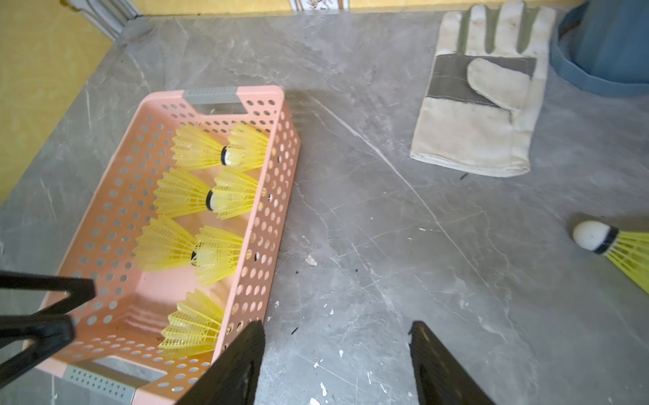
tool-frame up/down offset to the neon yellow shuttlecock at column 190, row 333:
Down: 4.7 in
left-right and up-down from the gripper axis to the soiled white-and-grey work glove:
Right: 7.5 in, then up: 2.7 in
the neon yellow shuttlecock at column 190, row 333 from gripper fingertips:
8.0 in
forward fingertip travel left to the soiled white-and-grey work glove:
10.1 in
